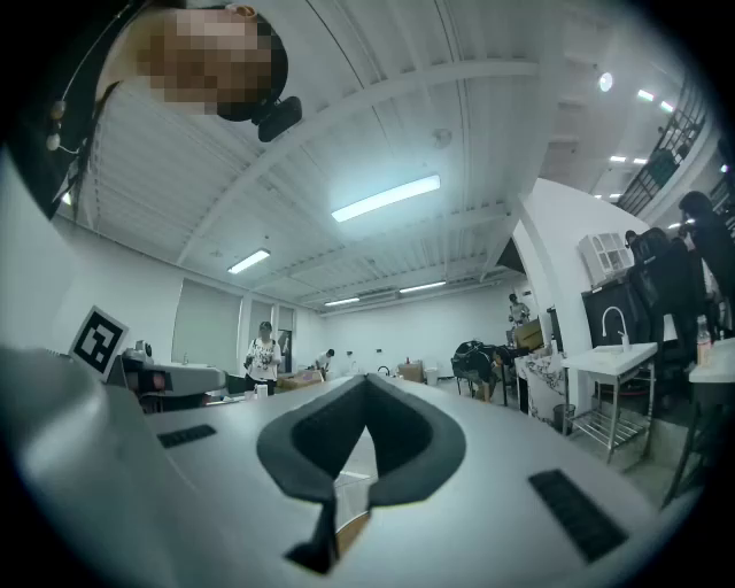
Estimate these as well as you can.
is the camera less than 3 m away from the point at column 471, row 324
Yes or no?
No
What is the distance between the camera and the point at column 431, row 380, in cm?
396.3 cm
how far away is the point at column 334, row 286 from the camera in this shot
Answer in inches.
177.3 in
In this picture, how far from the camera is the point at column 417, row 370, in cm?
405.1 cm
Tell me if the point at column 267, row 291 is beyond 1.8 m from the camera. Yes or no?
Yes
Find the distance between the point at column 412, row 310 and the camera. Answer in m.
4.672 m
